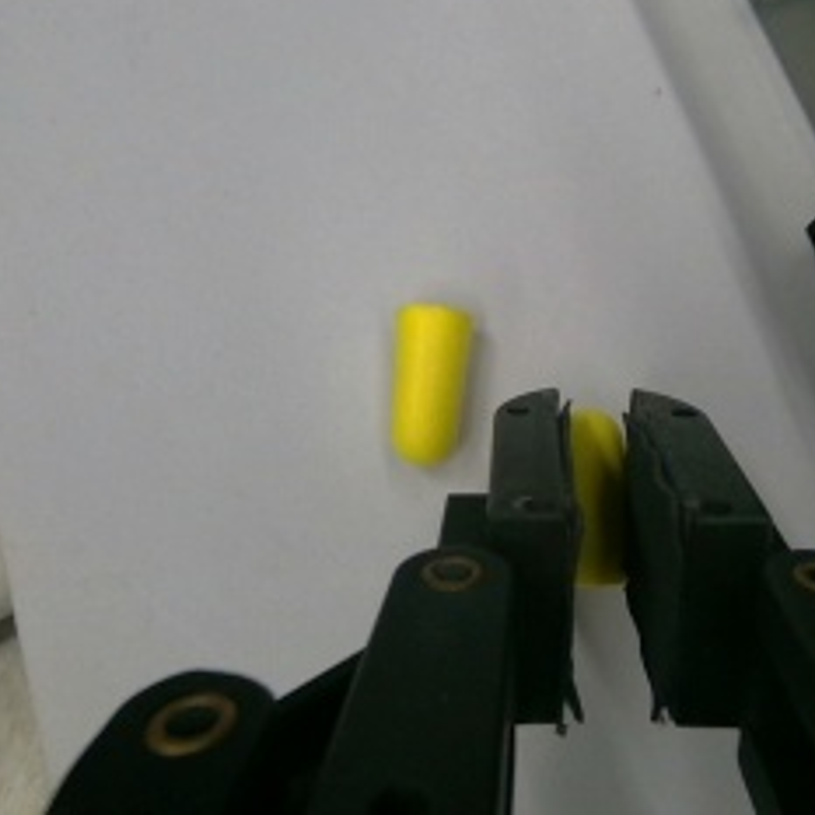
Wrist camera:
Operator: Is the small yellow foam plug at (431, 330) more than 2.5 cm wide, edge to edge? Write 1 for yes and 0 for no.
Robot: 0
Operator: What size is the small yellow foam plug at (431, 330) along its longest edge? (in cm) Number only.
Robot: 2.4
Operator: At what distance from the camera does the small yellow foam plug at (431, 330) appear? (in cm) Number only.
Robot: 11.8
